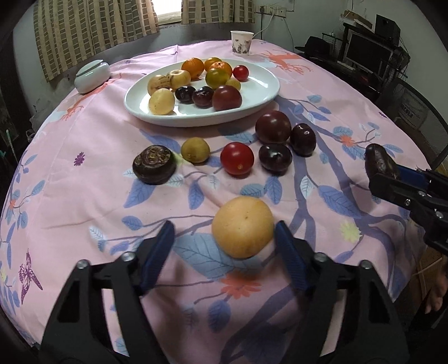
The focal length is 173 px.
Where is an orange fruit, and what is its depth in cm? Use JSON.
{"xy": [242, 226], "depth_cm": 10.5}
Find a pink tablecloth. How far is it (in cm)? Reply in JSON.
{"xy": [84, 173], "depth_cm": 17.3}
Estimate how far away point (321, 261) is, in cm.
6.7
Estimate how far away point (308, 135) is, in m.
0.17
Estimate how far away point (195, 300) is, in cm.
8.6
